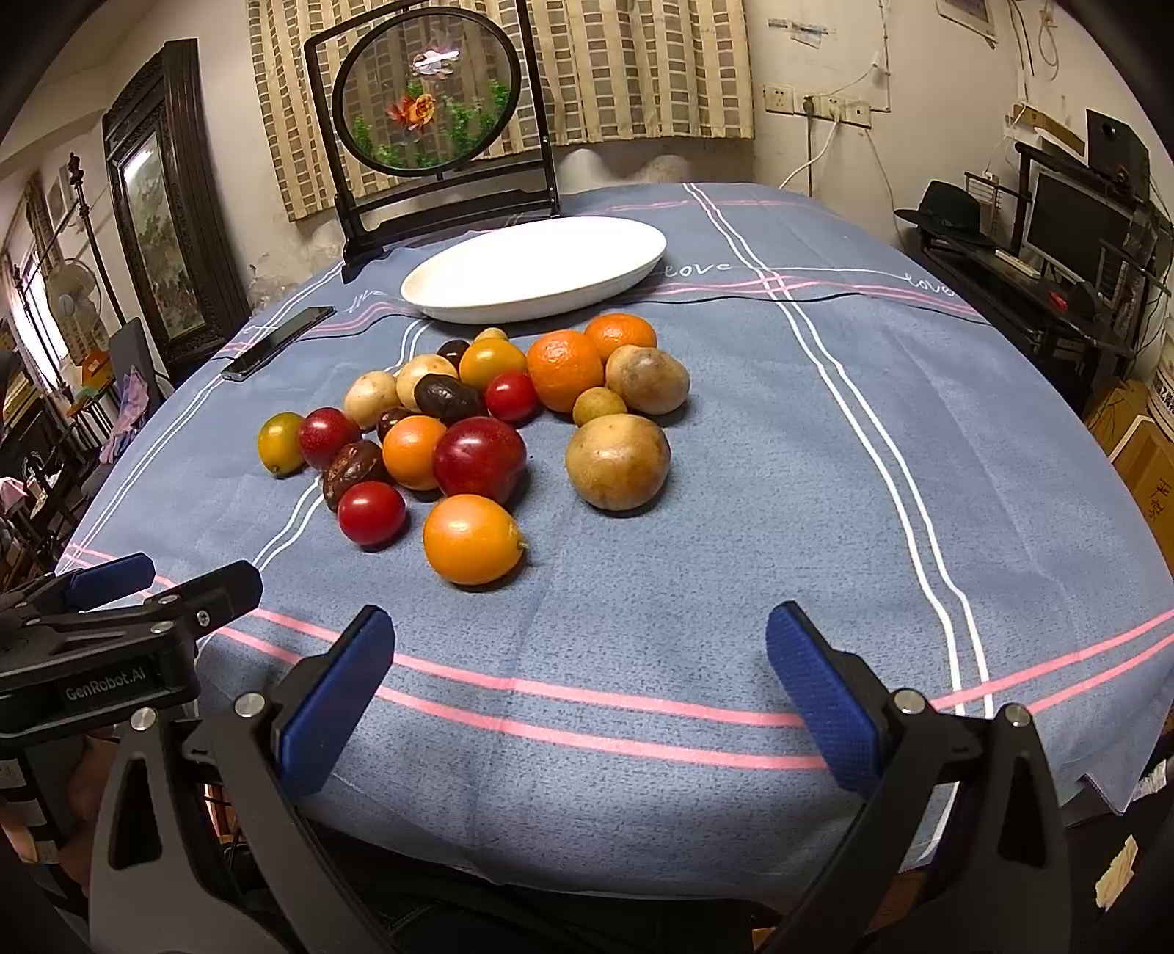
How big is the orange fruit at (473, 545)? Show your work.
True span ≈ 3.7 cm
Edges: (448, 497), (493, 582)
Span in the image = √((493 - 448)² + (582 - 497)²) = 96 px
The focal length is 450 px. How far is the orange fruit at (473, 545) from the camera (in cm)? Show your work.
Depth = focal length × true span / span in the image = 450 × 3.7 / 96 = 17.3 cm
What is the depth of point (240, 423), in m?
0.321
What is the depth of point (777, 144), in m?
0.925
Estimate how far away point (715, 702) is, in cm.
12.0
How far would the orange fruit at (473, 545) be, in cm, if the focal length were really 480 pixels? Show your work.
Depth = focal length × true span / span in the image = 480 × 3.7 / 96 = 18.5 cm
